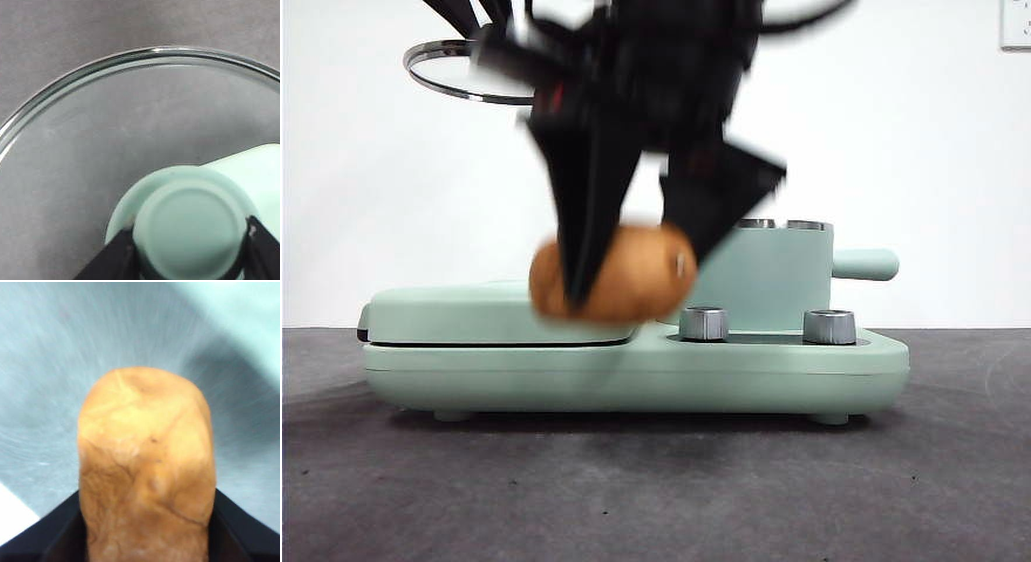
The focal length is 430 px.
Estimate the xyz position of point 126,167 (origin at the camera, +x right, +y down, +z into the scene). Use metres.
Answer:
(-0.014, 0.029, 0.459)

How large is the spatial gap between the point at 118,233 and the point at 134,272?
1.1 cm

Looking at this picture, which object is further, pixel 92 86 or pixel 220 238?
pixel 92 86

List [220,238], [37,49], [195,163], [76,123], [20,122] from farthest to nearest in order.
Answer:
1. [37,49]
2. [76,123]
3. [195,163]
4. [20,122]
5. [220,238]

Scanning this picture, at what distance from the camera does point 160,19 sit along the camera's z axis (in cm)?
51.8

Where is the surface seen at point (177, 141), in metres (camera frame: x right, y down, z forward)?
(0.040, 0.002, 0.462)

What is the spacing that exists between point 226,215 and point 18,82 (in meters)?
0.434

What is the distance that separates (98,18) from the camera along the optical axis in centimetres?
52.5

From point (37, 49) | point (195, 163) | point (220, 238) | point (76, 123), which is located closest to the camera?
point (220, 238)

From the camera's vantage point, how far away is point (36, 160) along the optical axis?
46.8cm

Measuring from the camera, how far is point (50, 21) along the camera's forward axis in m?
0.528

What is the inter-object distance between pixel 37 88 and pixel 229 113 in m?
0.216

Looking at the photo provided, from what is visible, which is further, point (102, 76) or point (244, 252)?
point (102, 76)

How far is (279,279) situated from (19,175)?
1.337 ft

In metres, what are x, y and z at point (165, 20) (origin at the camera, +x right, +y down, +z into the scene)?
(0.031, -0.144, 0.517)

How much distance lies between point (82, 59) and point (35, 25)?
0.074 meters

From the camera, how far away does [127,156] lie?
0.462 metres

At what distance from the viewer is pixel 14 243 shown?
442mm

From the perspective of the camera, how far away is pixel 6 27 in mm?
530

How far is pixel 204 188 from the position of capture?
11.1cm

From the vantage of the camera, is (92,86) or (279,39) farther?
(279,39)

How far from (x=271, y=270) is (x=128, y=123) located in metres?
0.389

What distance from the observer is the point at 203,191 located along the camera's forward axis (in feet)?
0.363
